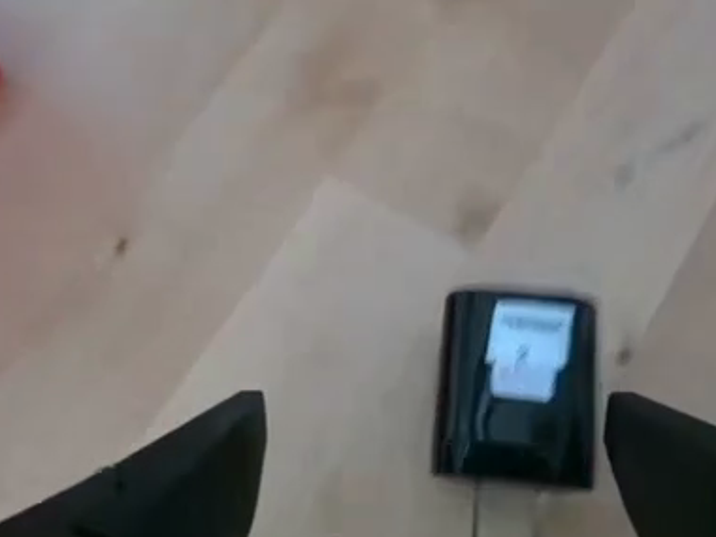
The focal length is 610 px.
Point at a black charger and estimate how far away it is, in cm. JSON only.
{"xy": [513, 438], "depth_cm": 11.3}
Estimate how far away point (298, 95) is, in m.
0.18
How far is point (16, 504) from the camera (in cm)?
15.1
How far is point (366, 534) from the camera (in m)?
0.14
